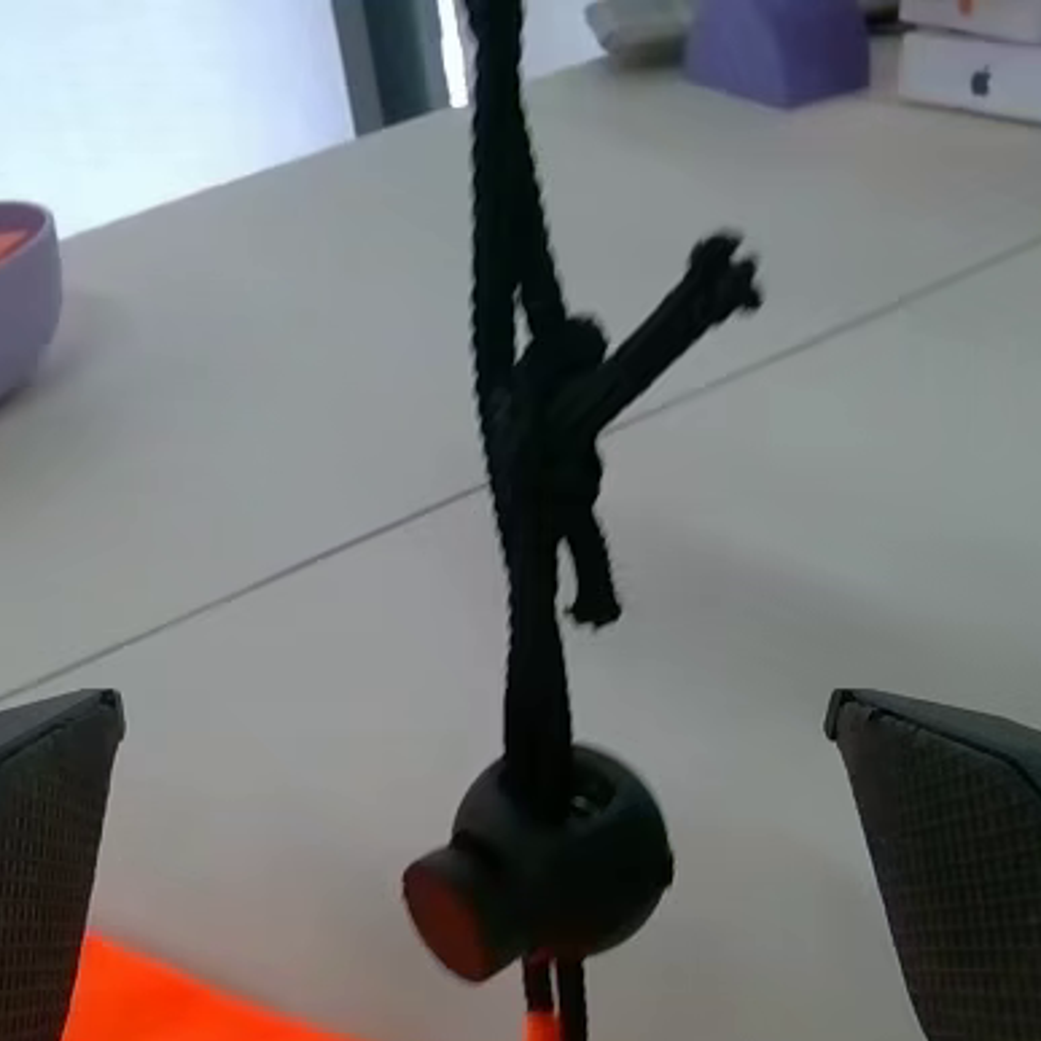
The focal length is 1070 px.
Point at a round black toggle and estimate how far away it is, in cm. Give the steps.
Position in the image: (523, 886)
Endpoints: (404, 892), (666, 831)
Apparent size = √((666 − 404)² + (892 − 831)²) = 269 px
Actual size ≈ 2.7 cm
Distance = focal length × actual size / apparent size = 1070 × 2.7 / 269 = 10.7 cm
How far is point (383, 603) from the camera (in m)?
0.266
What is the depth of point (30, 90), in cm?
84.0
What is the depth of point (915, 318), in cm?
34.3
